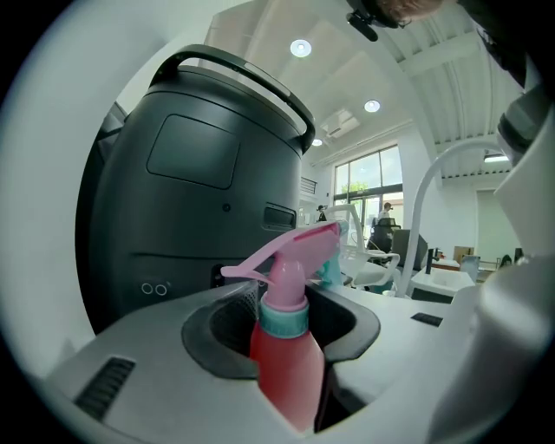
**Question:** How far back from the lens is pixel <185, 237>? (Unit: mm)
**Answer:** 190

**Question:** What distance separates pixel <169, 128> from the camera? (Unit: mm)
**Answer:** 163

**Question:** Work out how far pixel <169, 128> is from pixel <180, 177>. (Unit: mm)
**Answer:** 98

**Question:** What is the depth value of pixel <180, 177>? (Unit: mm)
**Answer:** 184

**Question:** distance camera pixel <349, 242>
(Unit: mm)
**Answer:** 909

**Question:** Which sits closer to the camera, pixel <392, 212> or pixel <238, 221>, in this frame?
**Answer:** pixel <238, 221>

**Question:** Depth estimate for pixel <257, 213>, please. (Unit: mm)
**Answer:** 281

